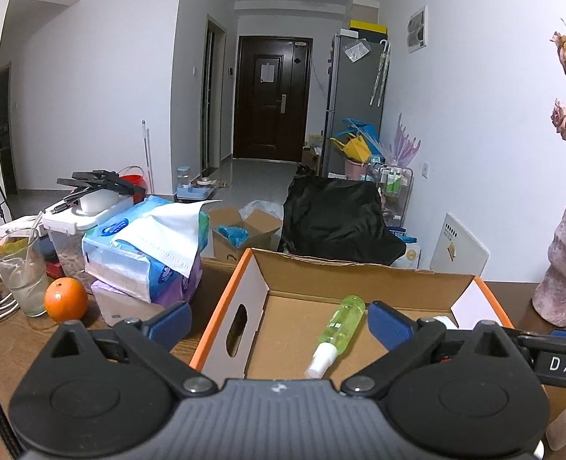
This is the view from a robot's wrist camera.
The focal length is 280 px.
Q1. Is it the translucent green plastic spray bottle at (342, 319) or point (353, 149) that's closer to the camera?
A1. the translucent green plastic spray bottle at (342, 319)

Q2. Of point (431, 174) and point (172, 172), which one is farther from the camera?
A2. point (172, 172)

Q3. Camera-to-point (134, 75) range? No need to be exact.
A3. about 2.0 meters

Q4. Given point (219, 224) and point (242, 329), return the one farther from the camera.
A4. point (219, 224)

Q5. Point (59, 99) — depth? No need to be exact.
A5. about 2.1 meters

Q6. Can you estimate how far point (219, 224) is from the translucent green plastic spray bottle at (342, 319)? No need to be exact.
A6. about 1.5 meters

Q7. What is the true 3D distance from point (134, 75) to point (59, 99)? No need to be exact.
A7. about 1.1 meters

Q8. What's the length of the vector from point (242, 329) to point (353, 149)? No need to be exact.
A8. about 2.3 meters

